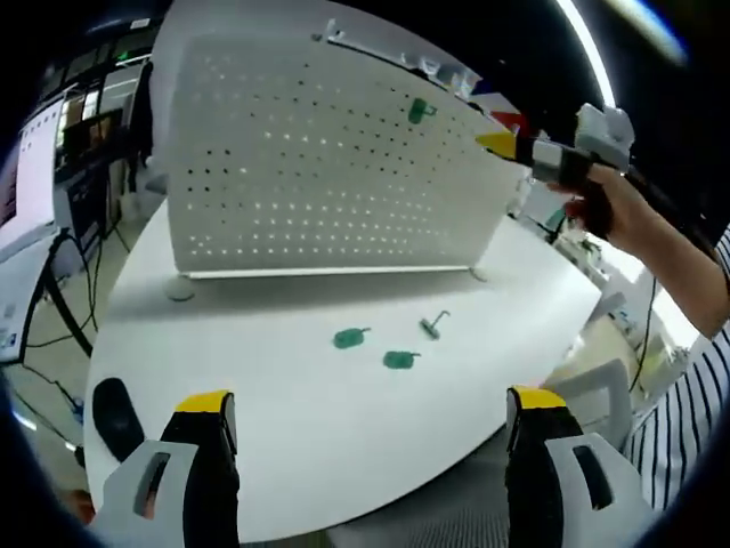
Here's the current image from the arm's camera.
* **distance from camera to the spot at 383,379 (cm):** 30.0
* **additional distance the spot at 342,250 beyond the spot at 347,485 (cm):** 25.2
* **the spot at 551,160 vs the spot at 521,219 closest:** spot at 551,160
